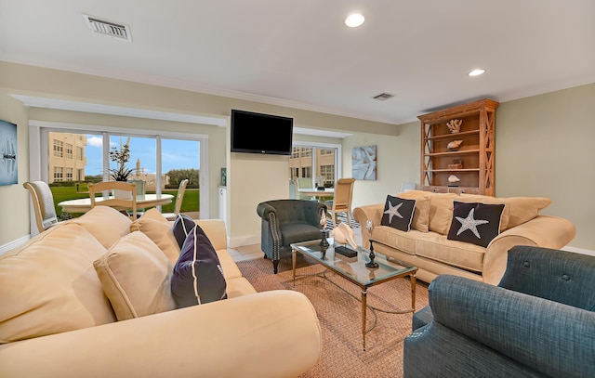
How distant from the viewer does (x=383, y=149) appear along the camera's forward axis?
19.6 feet

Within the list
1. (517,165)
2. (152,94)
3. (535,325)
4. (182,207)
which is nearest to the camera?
(535,325)

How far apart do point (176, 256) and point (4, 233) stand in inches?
152

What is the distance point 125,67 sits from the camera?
2.85 meters

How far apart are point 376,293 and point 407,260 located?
0.55m

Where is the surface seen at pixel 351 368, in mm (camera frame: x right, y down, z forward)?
(317, 1047, 1450)

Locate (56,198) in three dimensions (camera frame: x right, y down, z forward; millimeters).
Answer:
(-4126, 159, 4250)

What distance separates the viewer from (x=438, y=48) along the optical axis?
2439 millimetres

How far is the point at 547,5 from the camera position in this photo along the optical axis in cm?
182

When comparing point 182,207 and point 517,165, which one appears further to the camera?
point 182,207

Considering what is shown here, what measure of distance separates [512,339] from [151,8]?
2.75m

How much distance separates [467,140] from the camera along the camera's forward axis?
433cm

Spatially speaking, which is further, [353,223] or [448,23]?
[353,223]

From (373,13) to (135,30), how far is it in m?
2.00

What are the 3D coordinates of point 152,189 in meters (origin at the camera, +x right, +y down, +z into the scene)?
(-2.90, 0.02, 4.98)

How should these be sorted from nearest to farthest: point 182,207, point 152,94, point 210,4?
point 210,4
point 152,94
point 182,207

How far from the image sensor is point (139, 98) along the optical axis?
3104 millimetres

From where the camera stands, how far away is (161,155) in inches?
195

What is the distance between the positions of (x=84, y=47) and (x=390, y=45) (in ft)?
9.77

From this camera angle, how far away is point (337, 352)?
5.16ft

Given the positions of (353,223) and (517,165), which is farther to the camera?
(353,223)

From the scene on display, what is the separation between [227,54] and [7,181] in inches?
141

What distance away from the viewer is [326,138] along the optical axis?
275 inches
